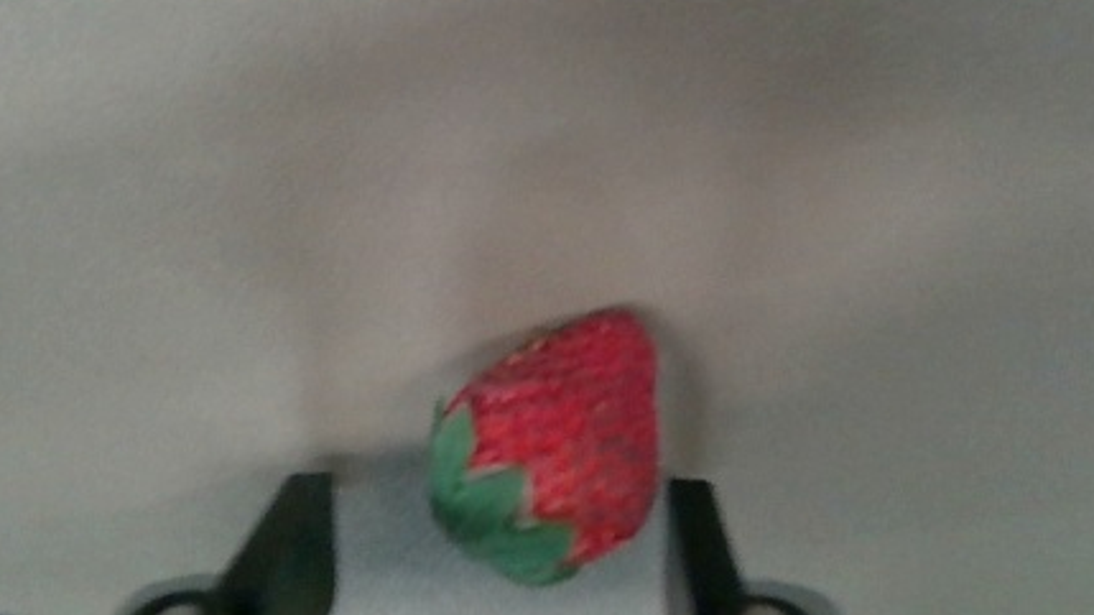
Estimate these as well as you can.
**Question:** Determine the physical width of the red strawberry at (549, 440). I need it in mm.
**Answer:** 34

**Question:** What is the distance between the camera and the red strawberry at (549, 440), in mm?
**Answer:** 131

